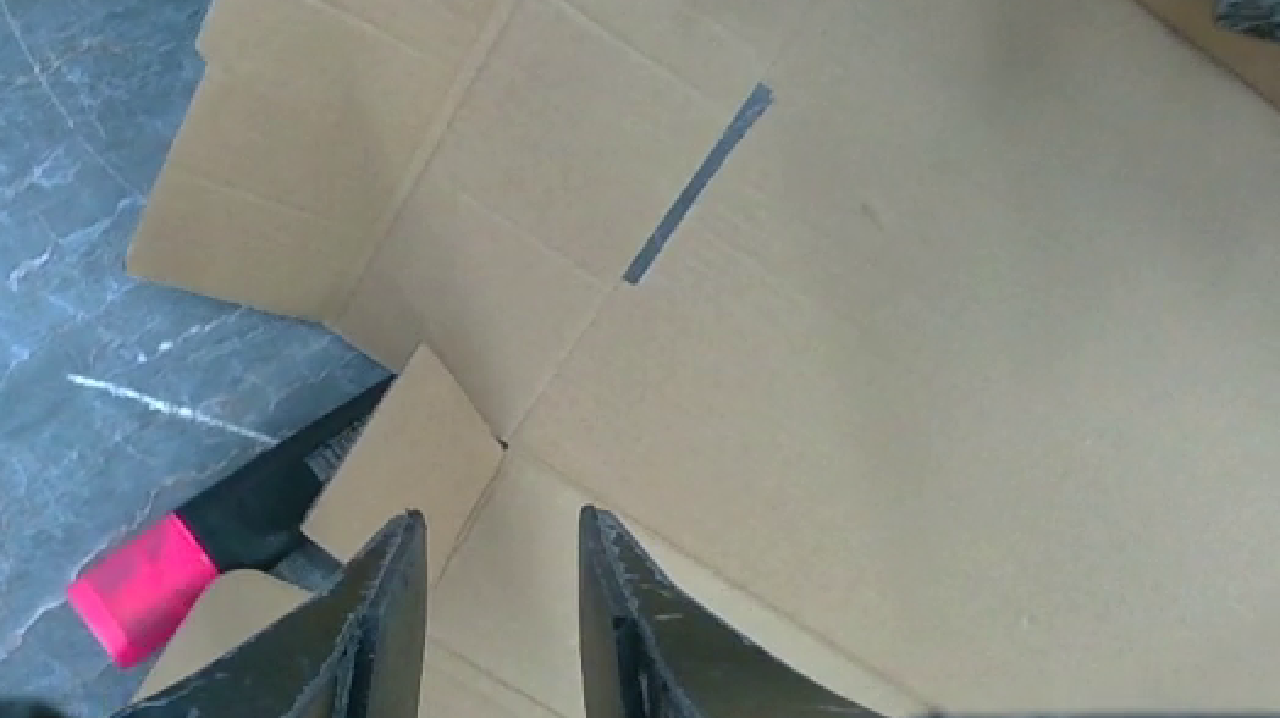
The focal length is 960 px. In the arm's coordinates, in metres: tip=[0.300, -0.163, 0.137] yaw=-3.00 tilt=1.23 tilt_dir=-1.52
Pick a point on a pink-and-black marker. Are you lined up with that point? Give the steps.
Pink-and-black marker: at (138, 594)
Going straight down, the gripper lands at: (398, 631)
Offset right in the picture: about -0.067 m
Offset up in the picture: about 0.005 m
Picture right, in the arm's axes = (cos(yaw), sin(yaw)) = (cos(-3.00), sin(-3.00)) = (-0.990, -0.141)
Picture up, in the arm's axes = (-sin(yaw), cos(yaw)) = (0.141, -0.990)
Move = offset right * picture right + offset up * picture up = -0.067 * (-0.990, -0.141) + 0.005 * (0.141, -0.990) = (0.067, 0.004) m
New position = tip + move = (0.300, -0.163) + (0.067, 0.004) = (0.367, -0.159) m
Distance to move = sqrt(0.067^2 + 0.004^2) = 0.067 m
Lined up (within 0.02 m)? 0.067 >= 0.02, so no
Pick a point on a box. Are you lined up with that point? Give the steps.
Box: at (836, 247)
Going straight down, the gripper lands at: (398, 631)
Offset right in the picture: about 0.102 m
Offset up in the picture: about 0.092 m
Picture right, in the arm's axes = (cos(yaw), sin(yaw)) = (cos(-3.00), sin(-3.00)) = (-0.990, -0.141)
Picture up, in the arm's axes = (-sin(yaw), cos(yaw)) = (0.141, -0.990)
Move = offset right * picture right + offset up * picture up = 0.102 * (-0.990, -0.141) + 0.092 * (0.141, -0.990) = (-0.088, -0.105) m
New position = tip + move = (0.300, -0.163) + (-0.088, -0.105) = (0.212, -0.268) m
Distance to move = sqrt((-0.088)^2 + (-0.105)^2) = 0.137 m
Lined up (within 0.02 m)? 0.137 >= 0.02, so no
